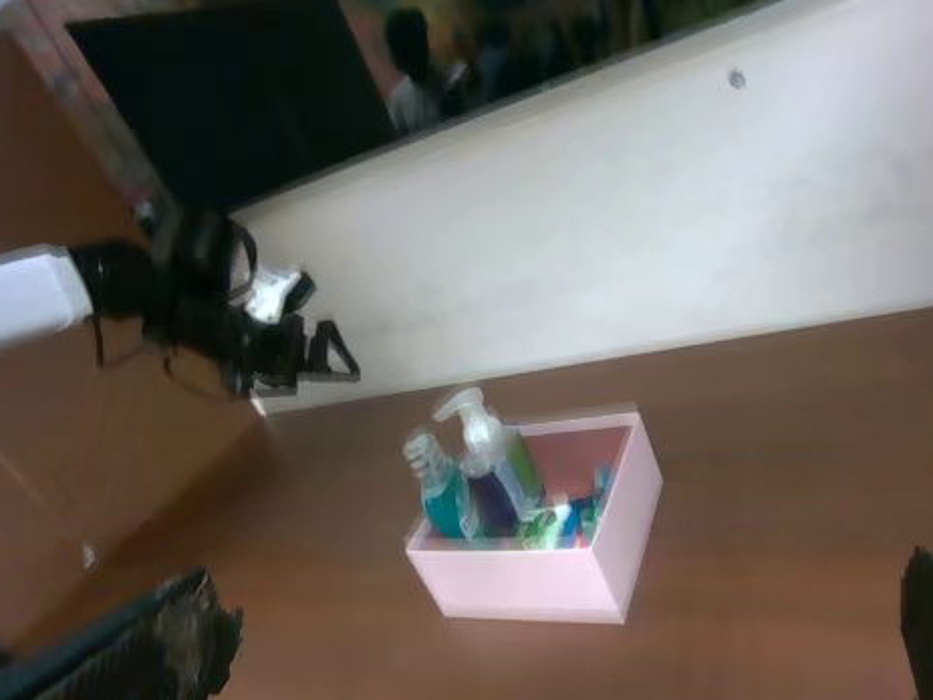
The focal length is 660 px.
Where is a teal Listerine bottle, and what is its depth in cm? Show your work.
Location: (446, 495)
Endpoints: (421, 429), (459, 538)
Size in pixels = √((459 - 421)² + (538 - 429)²) = 115 px
True size ≈ 10.8 cm
Distance = focal length × true size / size in pixels = 660 × 10.8 / 115 = 62.0 cm
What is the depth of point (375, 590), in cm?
72.7
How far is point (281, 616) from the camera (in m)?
0.744
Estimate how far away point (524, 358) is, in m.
1.071
